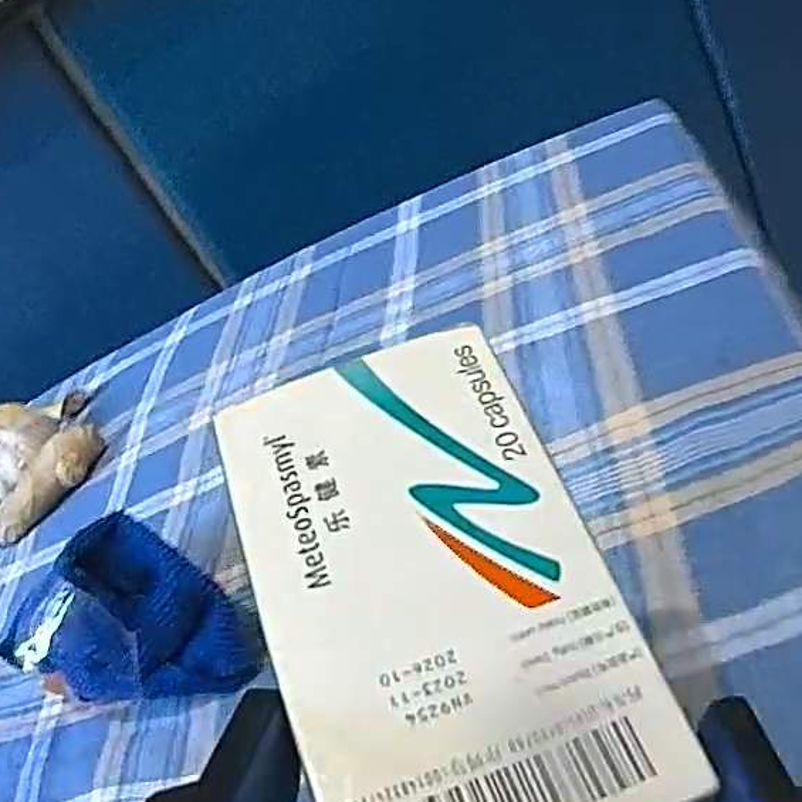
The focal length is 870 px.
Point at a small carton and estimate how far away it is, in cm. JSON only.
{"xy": [487, 717], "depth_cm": 11.0}
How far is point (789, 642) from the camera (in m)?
0.200
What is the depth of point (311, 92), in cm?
60.6
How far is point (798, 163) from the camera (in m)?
0.795
